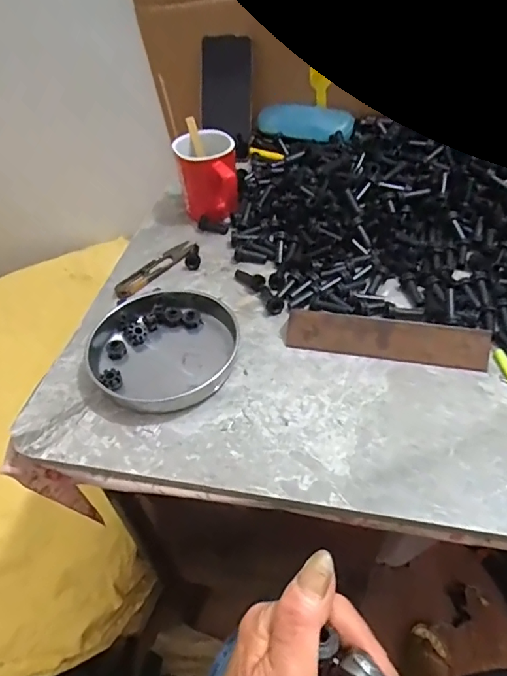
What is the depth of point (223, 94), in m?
0.716
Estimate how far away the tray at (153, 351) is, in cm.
46.2
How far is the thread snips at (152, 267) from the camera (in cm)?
55.7
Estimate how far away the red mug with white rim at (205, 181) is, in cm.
59.8
